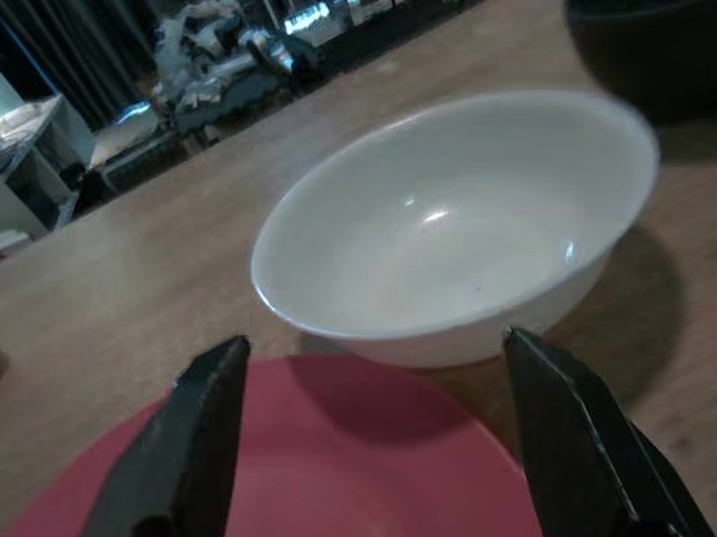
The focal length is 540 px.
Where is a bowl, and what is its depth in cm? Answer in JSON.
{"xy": [452, 245], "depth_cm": 22.5}
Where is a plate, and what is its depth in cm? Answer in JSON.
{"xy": [306, 521], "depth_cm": 16.5}
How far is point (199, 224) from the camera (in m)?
0.391
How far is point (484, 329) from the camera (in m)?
0.154
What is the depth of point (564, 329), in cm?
17.6
